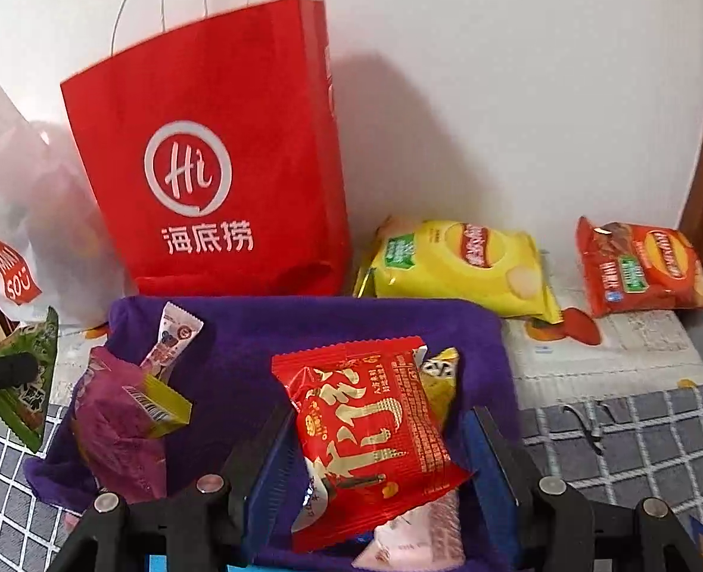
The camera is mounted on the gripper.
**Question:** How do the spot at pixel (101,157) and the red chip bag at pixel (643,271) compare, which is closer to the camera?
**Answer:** The spot at pixel (101,157).

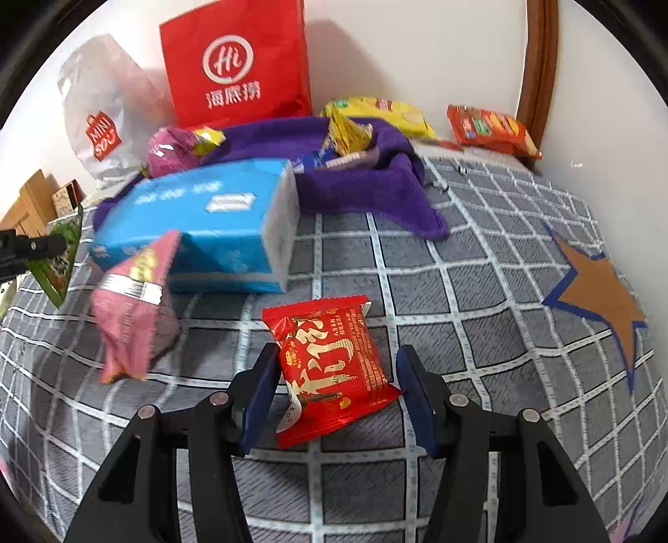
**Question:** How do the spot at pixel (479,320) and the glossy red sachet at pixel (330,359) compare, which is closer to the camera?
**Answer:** The glossy red sachet at pixel (330,359).

